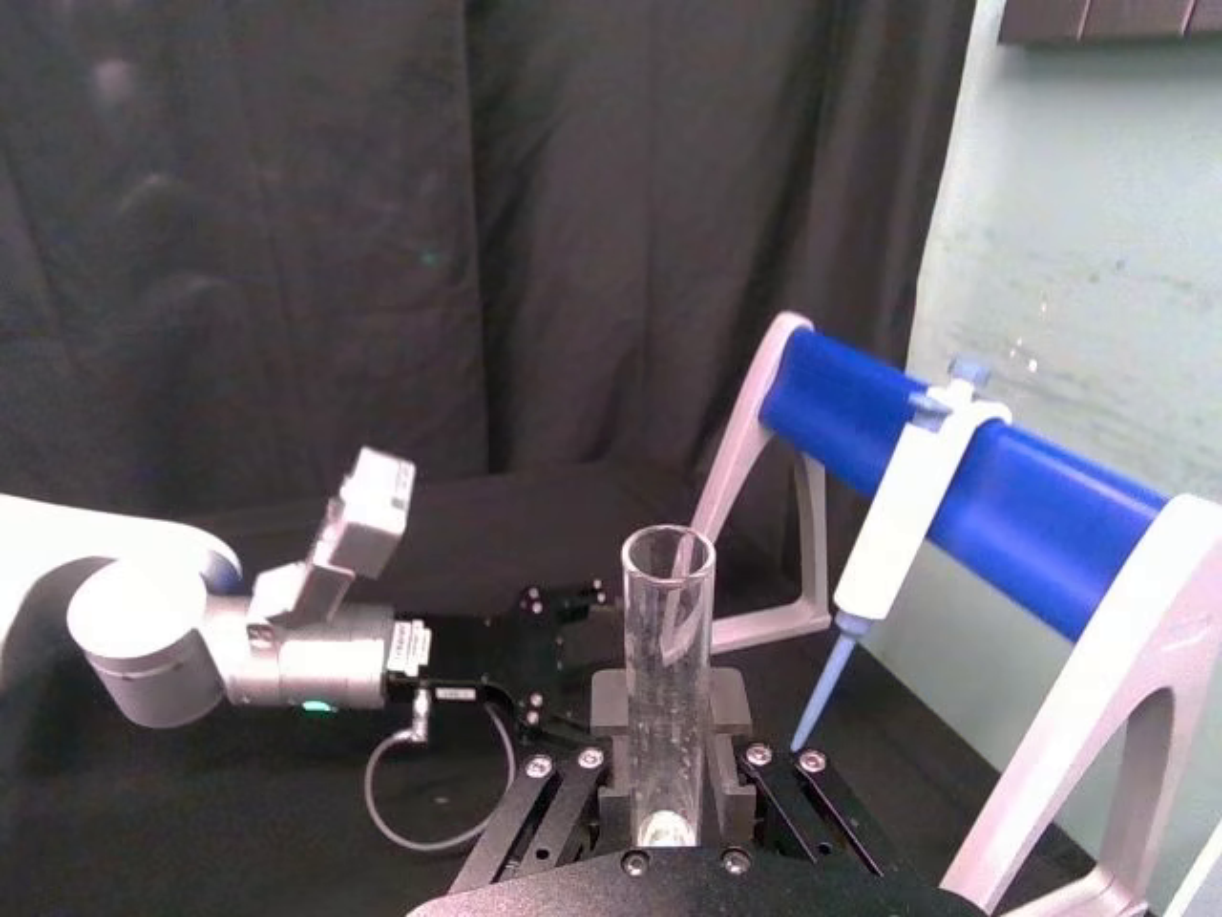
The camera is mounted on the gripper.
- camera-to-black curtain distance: 0.668 meters
